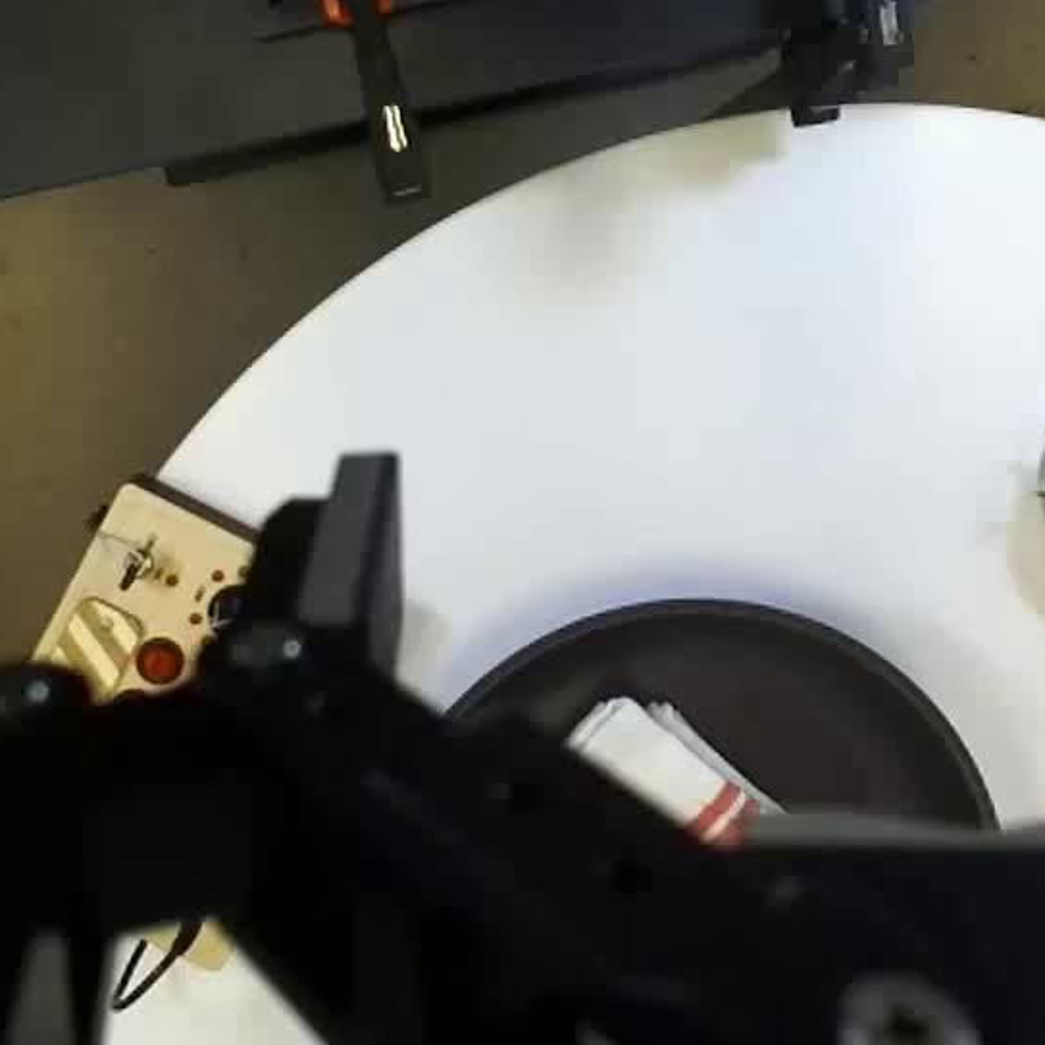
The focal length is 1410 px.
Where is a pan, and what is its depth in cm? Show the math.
Location: (845, 711)
Opposite edges: (537, 639), (972, 761)
Size in pixels = √((972 − 537)² + (761 − 639)²) = 452 px
True size ≈ 22.0 cm
Distance = focal length × true size ÷ size in pixels = 1410 × 22.0 ÷ 452 = 68.6 cm
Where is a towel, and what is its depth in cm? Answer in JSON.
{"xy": [661, 757], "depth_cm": 69.8}
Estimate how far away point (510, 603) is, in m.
0.720
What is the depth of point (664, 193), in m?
0.712
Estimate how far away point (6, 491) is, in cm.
162.9
